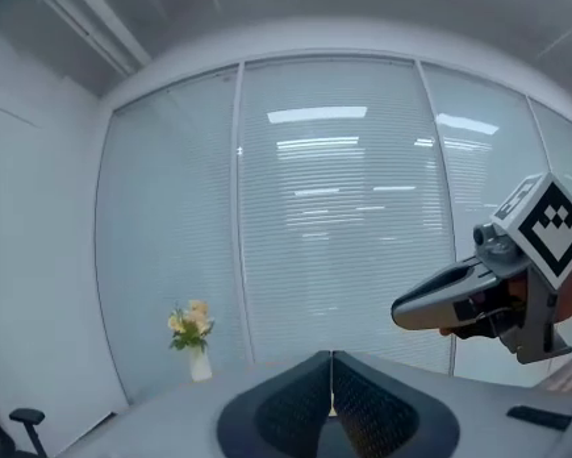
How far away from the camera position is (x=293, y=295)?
89.7 centimetres

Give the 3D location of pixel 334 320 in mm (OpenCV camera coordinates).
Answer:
(218, 429, 845)

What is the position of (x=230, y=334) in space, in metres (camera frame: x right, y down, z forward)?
(-0.295, 0.519, 0.920)

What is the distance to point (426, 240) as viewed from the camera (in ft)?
2.664

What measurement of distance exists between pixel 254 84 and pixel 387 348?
1.614m

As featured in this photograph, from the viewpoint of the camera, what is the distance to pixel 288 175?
971mm

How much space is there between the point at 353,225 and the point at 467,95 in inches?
48.15

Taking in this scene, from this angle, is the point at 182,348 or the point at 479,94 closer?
the point at 182,348

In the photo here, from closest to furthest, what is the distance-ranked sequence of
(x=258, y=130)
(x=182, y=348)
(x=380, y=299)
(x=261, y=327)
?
(x=182, y=348) → (x=380, y=299) → (x=261, y=327) → (x=258, y=130)

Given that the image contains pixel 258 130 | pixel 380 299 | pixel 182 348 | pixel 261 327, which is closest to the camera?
pixel 182 348

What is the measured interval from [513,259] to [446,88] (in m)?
1.456

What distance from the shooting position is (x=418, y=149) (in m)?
0.871

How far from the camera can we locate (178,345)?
1.789 feet

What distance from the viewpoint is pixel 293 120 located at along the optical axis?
3.294 ft

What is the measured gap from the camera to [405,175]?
2.851 feet

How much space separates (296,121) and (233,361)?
4.189 ft

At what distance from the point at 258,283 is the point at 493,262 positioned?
0.910 meters

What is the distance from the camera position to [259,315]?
2.999 ft

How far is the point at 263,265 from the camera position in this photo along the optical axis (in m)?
0.941

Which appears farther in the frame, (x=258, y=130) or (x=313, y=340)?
(x=258, y=130)

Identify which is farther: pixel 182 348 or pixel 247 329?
pixel 247 329

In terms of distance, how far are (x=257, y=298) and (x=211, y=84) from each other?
1.293m

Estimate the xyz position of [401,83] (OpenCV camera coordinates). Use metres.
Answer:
(0.630, -0.897, 0.932)
